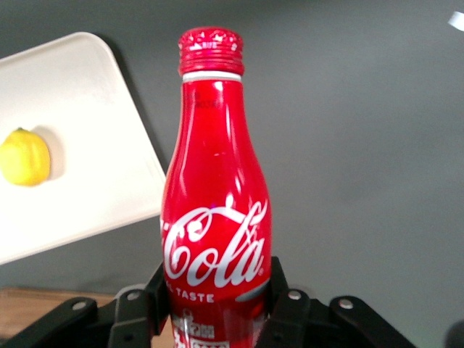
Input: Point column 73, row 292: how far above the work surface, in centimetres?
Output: 0.0 cm
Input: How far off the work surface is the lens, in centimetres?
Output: 40.4 cm
